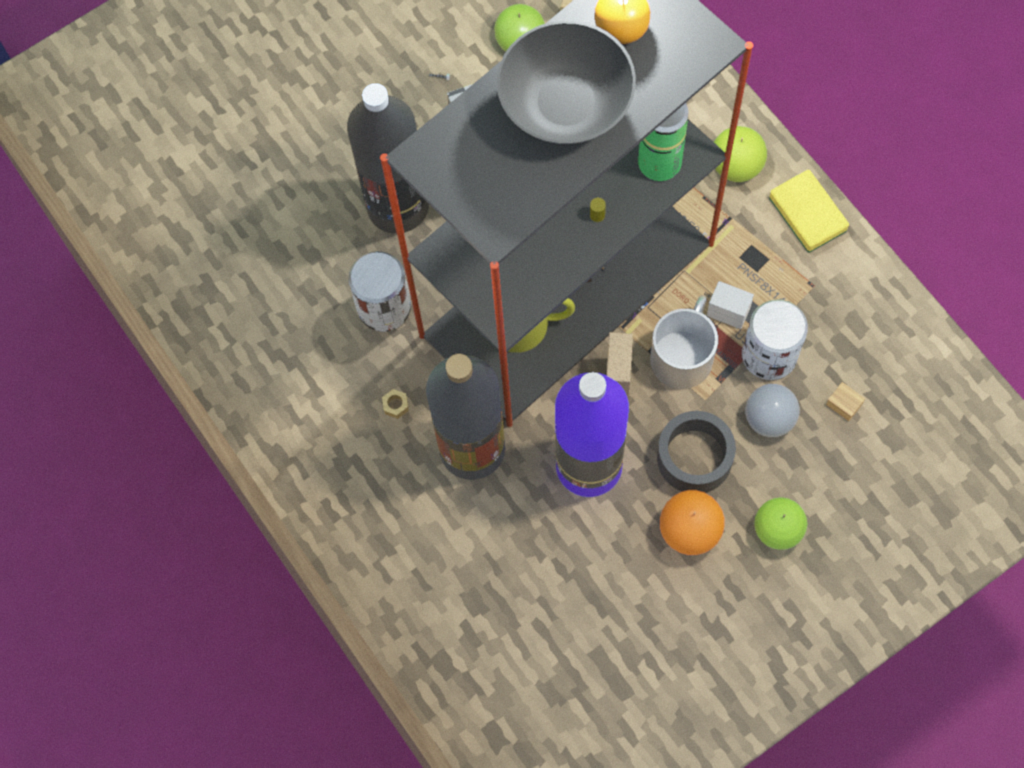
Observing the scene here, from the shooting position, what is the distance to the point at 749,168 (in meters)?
2.368

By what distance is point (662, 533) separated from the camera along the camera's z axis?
220.9 centimetres

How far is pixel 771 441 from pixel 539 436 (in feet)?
1.006

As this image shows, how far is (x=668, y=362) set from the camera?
2248mm

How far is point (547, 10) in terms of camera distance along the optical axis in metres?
2.524

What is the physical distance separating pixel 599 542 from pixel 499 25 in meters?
0.753

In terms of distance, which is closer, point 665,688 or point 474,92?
point 474,92

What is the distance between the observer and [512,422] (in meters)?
2.301

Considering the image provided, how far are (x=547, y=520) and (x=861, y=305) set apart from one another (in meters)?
0.522

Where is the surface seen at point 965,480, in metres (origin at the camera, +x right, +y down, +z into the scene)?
(0.593, 0.126, 2.265)

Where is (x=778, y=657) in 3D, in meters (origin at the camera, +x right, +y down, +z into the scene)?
(0.337, 0.346, 2.193)

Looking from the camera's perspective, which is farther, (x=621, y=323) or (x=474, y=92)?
(x=621, y=323)

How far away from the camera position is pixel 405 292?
7.533 feet

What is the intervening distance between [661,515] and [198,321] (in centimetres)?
68.9

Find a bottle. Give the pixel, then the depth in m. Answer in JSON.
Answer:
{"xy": [590, 433], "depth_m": 2.044}

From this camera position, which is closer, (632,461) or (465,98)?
(465,98)

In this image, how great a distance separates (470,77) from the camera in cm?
249.0

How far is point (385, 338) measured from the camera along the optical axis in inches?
92.77

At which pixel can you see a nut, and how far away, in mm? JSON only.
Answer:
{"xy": [398, 411], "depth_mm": 2302}
